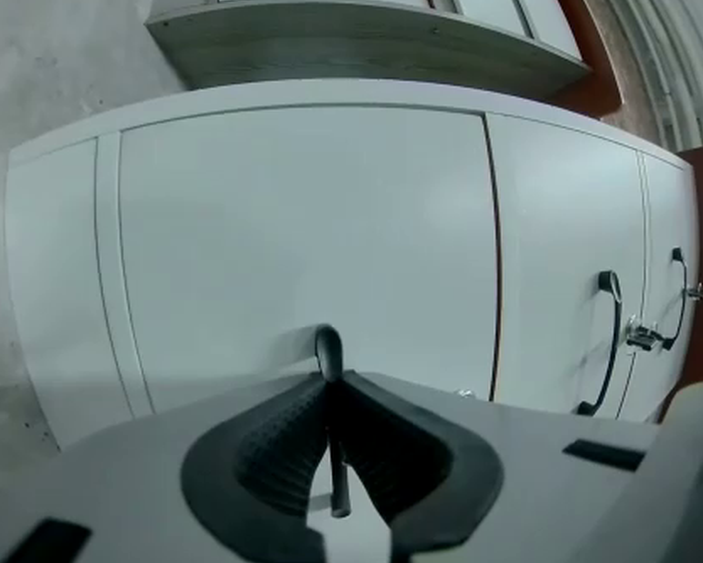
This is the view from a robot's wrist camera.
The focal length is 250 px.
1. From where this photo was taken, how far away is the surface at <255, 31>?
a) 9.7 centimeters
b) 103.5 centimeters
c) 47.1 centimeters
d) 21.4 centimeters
d
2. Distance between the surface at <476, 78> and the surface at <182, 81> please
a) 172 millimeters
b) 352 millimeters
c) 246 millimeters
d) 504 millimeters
d
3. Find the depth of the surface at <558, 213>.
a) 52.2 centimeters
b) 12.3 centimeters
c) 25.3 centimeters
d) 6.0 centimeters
b
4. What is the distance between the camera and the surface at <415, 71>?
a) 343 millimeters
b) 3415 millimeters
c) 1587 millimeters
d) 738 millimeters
a
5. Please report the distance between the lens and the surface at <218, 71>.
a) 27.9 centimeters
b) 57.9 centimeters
a
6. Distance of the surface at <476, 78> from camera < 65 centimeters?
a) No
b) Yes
b
